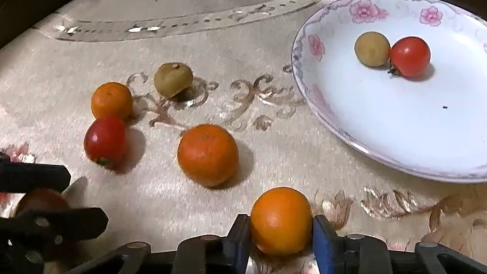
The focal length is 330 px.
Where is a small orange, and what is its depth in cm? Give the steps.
Pixel: (281, 220)
Endpoints: (281, 187), (281, 257)
Apparent size = 257 - 187 = 70 px
Physical size ~ 2.9 cm
Depth = focal length * physical size / apparent size = 330 * 2.9 / 70 = 13.7 cm
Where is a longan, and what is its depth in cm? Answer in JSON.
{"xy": [371, 48], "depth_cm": 22.0}
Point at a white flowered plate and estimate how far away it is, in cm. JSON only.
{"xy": [462, 132], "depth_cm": 19.3}
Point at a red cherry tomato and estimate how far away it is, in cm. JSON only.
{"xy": [409, 56], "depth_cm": 20.9}
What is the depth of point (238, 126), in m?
0.213
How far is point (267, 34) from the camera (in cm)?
27.1
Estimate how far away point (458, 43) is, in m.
0.238
